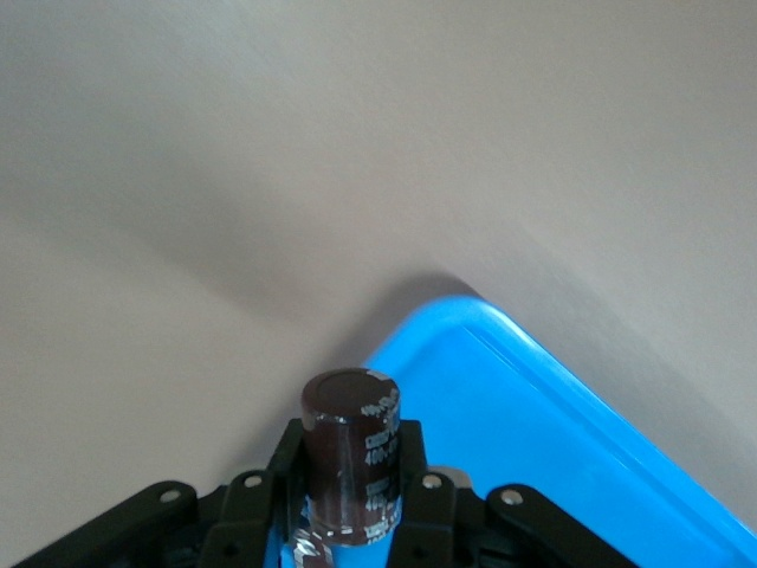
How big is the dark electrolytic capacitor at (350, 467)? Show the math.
True span ≈ 5.3 cm
Opposite edges: (350, 368), (350, 544)
Span in pixels = 544 - 368 = 176 px
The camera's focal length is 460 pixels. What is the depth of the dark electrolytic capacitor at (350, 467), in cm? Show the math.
Distance = focal length × true span / span in pixels = 460 × 5.3 / 176 = 13.9 cm
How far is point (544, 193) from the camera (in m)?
0.258
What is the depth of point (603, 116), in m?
0.248
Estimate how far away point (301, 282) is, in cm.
27.0
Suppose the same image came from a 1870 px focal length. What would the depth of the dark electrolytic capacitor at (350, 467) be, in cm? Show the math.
Distance = focal length × true span / span in pixels = 1870 × 5.3 / 176 = 56.3 cm
